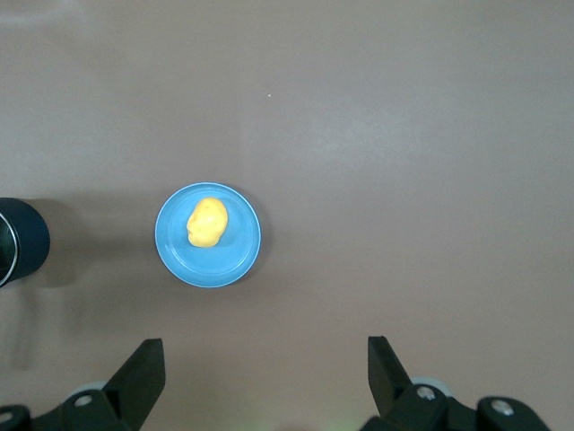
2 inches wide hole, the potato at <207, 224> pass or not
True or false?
False.

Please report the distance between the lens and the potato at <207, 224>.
About 60.4 centimetres.

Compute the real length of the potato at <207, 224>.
About 9.3 centimetres.

